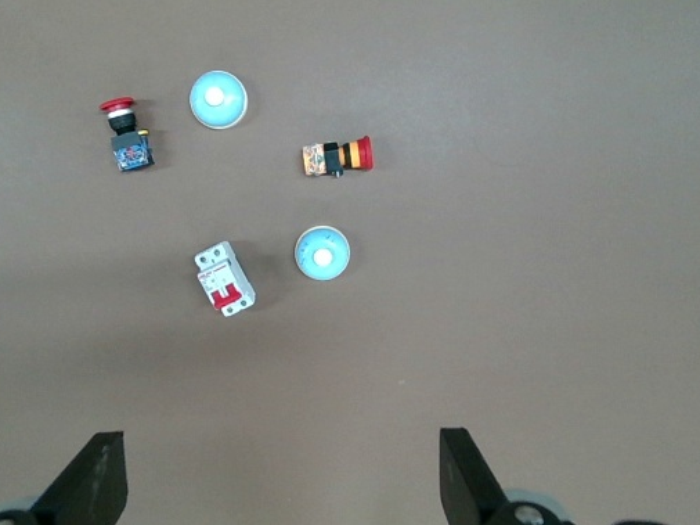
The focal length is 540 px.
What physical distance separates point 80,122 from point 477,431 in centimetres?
60.7

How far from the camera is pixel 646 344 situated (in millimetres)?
682

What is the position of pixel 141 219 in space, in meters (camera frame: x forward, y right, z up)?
(0.616, -0.246, 0.051)

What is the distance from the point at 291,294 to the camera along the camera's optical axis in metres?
0.643

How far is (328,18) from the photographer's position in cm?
59.3

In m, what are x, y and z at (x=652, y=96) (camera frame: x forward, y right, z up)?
(0.630, 0.349, 0.193)

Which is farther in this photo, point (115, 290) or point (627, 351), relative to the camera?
point (627, 351)

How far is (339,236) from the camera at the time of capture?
2.012ft

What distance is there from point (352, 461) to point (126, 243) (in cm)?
38.8

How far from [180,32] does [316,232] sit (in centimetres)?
27.3

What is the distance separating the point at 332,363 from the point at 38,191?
1.331 feet

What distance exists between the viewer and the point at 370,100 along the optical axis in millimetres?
611

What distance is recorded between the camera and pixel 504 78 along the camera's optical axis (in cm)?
61.7

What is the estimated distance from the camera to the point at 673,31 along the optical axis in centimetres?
61.9

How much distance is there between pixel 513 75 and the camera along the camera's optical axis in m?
0.617

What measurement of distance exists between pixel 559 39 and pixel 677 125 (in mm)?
172

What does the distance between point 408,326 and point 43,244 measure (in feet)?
1.471

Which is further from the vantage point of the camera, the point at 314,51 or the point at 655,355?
the point at 655,355

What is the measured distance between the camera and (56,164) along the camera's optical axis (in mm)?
598

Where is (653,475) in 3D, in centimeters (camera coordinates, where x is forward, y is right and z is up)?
(71.3, 38.7, -27.2)

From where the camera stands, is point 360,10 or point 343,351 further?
point 343,351
